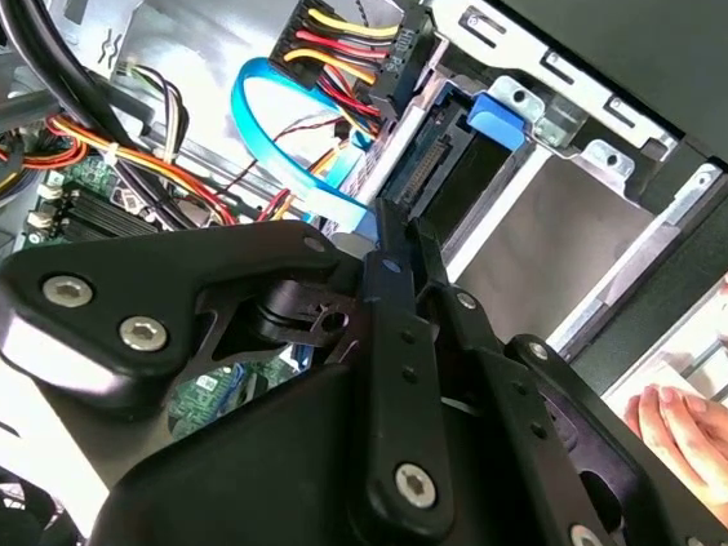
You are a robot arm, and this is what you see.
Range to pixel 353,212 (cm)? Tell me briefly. Estimated at 16.2 centimeters.
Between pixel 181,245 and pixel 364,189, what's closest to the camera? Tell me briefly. Pixel 181,245 is closer.
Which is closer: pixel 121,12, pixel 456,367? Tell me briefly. Pixel 456,367, it seems.
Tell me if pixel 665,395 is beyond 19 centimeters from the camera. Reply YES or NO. YES
